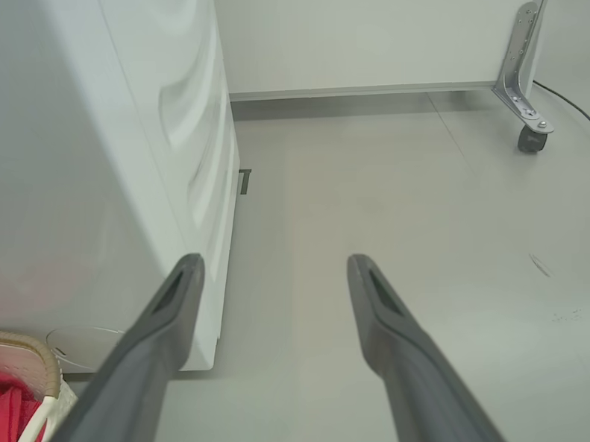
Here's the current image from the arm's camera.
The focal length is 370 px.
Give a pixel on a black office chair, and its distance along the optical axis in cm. black office chair not found
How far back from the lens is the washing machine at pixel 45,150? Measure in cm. 21.5
